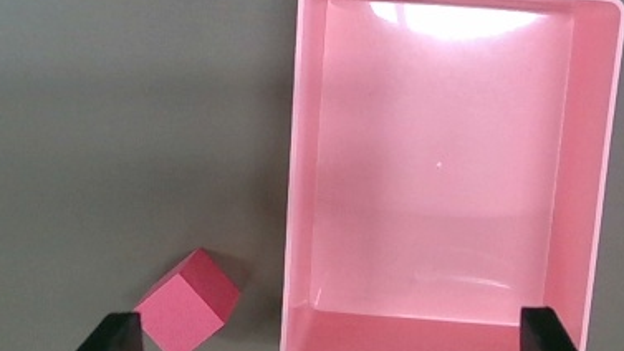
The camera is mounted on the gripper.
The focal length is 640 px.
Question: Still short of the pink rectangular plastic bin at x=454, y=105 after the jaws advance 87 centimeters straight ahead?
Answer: No

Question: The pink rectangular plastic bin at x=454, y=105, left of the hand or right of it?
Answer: I'd say right.

